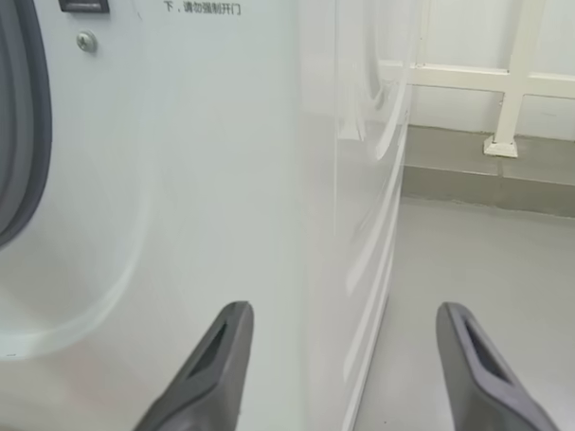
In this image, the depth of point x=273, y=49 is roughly 6.2 in.
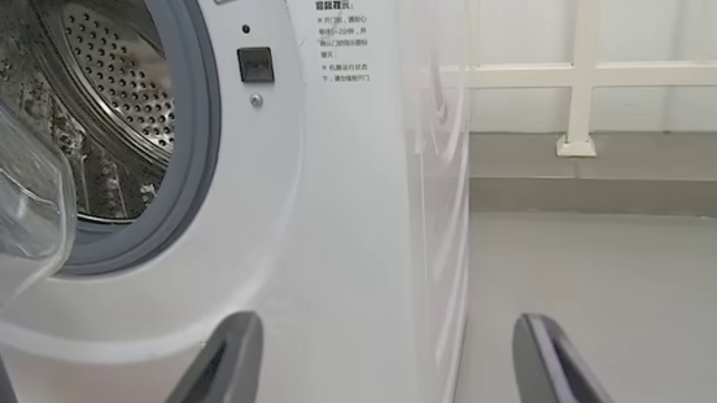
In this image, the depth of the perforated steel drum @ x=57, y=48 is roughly 29.8 in.
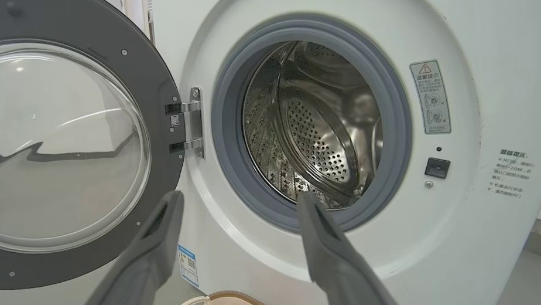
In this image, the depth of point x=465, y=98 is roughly 12.5 in.
